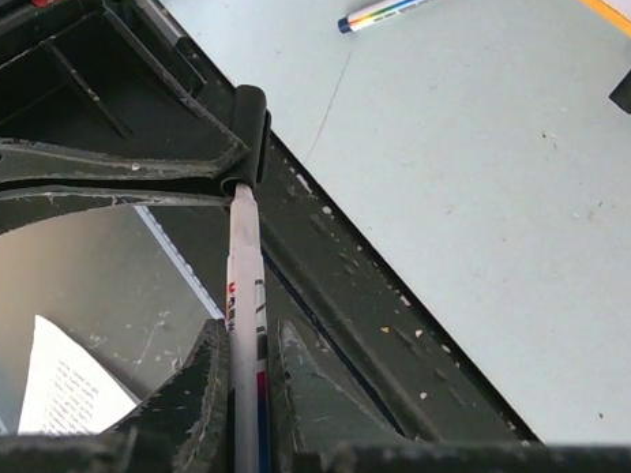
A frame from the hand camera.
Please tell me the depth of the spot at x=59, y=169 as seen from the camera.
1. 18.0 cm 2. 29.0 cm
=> 1.
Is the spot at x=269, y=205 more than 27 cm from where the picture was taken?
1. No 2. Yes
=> 2.
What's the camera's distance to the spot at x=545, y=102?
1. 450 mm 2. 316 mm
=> 2.
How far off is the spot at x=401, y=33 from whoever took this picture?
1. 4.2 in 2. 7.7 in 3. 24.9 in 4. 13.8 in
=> 4.
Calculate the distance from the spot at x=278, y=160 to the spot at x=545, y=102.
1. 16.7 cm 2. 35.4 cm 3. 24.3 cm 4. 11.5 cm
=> 1.
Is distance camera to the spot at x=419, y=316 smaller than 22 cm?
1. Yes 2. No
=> 2.
